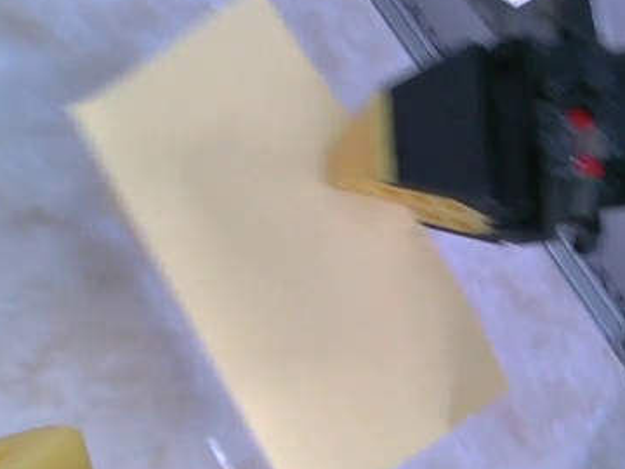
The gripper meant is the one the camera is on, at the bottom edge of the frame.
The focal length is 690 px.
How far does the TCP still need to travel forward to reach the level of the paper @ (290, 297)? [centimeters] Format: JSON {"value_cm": 14.5}
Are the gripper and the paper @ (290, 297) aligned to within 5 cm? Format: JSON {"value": false}
